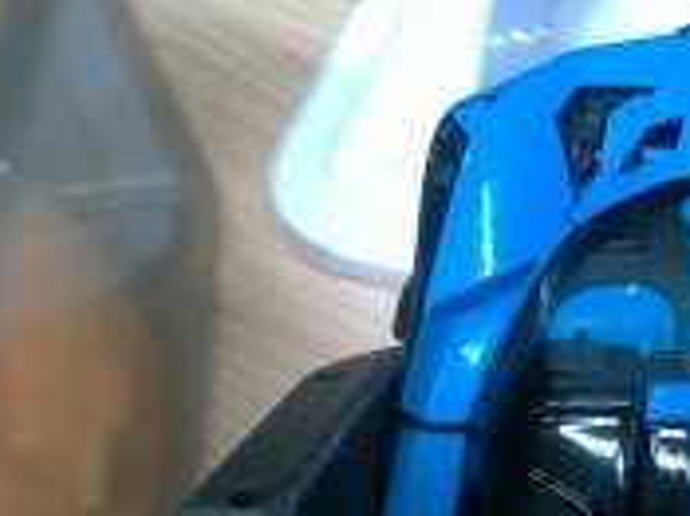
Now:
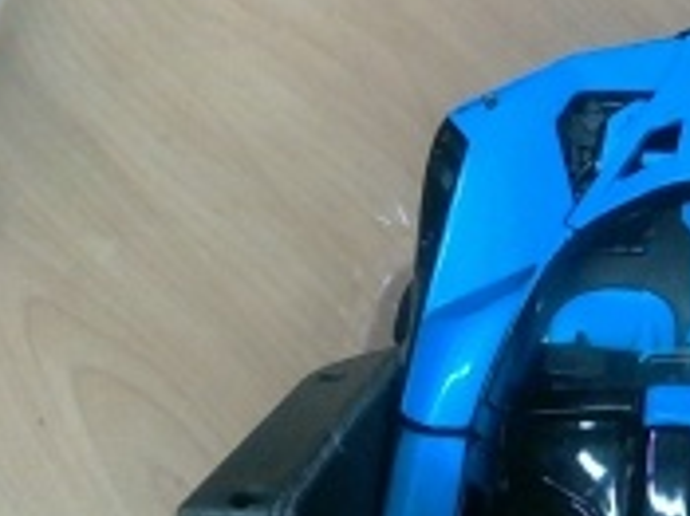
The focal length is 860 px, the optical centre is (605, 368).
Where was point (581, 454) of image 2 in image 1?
moved
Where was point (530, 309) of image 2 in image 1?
moved
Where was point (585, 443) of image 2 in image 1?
moved
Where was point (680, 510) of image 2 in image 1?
moved
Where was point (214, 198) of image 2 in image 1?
out of view
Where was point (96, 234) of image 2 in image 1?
out of view
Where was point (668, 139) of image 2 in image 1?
moved
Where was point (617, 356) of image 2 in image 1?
moved
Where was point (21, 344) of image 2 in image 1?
out of view
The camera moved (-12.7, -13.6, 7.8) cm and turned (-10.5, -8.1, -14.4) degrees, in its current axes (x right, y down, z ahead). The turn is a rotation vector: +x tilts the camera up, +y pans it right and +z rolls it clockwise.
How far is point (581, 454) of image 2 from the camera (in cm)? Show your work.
Match in image 1: it moved, so can't triangulate
Depth by eye ≈ 8.1 cm
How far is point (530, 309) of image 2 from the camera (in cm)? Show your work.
Match in image 1: it moved, so can't triangulate
Depth by eye ≈ 8.4 cm
